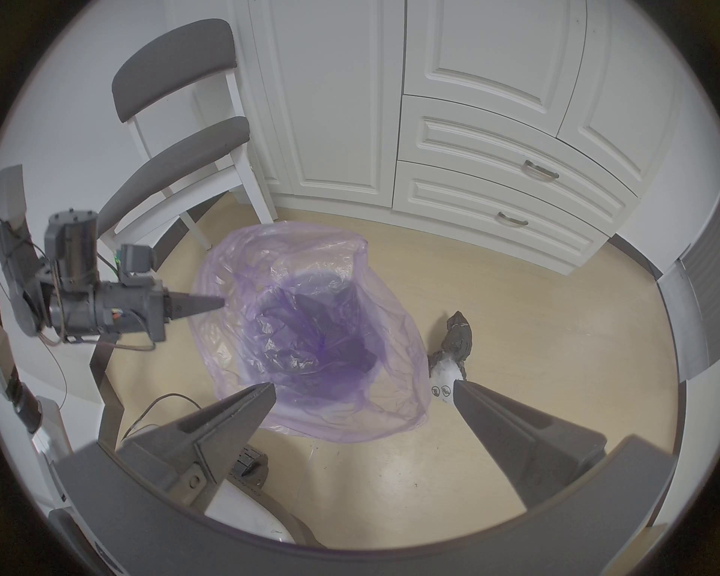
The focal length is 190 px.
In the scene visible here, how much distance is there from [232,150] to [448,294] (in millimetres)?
628

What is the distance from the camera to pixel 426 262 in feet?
2.071

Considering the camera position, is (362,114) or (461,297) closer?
(362,114)

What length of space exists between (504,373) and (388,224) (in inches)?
25.02

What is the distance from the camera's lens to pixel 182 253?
71.0 cm

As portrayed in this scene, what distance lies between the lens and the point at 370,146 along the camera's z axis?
0.486 meters

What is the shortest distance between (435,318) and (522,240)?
1.429 feet

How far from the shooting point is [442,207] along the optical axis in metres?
0.579

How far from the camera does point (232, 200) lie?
0.903m

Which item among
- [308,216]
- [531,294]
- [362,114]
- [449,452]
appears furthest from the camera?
[308,216]

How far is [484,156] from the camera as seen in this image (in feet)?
1.297

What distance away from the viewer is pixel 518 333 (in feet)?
1.578

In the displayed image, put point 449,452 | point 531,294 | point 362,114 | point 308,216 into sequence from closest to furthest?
point 449,452 < point 362,114 < point 531,294 < point 308,216

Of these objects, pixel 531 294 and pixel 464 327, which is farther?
pixel 531 294

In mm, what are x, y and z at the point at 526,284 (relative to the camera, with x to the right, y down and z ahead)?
(604, -15, 572)

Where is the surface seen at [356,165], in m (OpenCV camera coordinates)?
(-0.011, -0.387, 0.551)

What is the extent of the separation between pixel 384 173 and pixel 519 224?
18.54 inches

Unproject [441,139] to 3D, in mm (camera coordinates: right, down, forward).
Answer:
(211, -385, 404)

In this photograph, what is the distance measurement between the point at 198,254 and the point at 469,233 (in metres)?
1.114

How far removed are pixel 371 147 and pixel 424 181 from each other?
185 millimetres

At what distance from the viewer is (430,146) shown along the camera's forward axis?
43.0 centimetres

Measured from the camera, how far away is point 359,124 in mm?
436

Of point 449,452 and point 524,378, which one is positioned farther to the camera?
point 524,378
